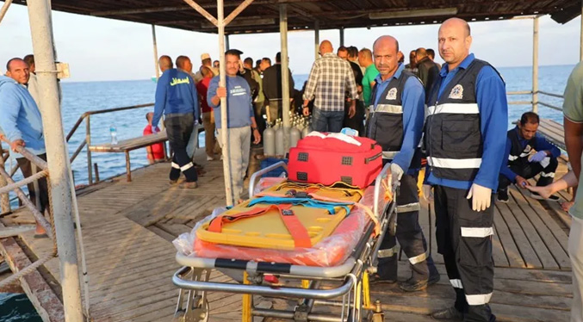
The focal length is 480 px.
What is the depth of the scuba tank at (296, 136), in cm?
926.6
